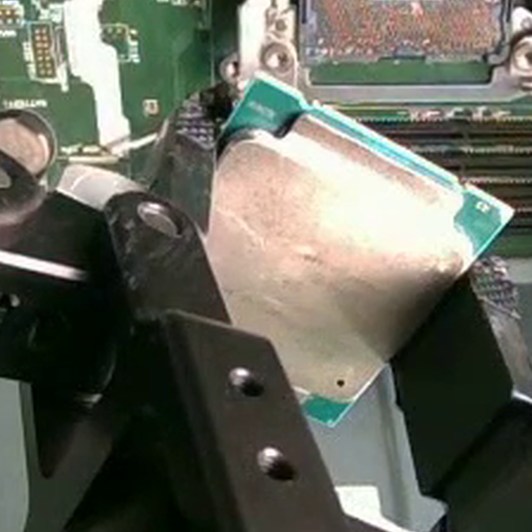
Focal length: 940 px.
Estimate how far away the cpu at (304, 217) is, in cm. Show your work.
Actual size ≈ 4.2 cm
Edges: (217, 141), (421, 320)
Size in the image = √((421 - 217)² + (320 - 141)²) = 271 px
Distance = focal length × actual size / size in the image = 940 × 4.2 / 271 = 14.6 cm
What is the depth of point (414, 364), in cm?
14.8
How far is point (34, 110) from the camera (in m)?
0.278
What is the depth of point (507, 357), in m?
0.127
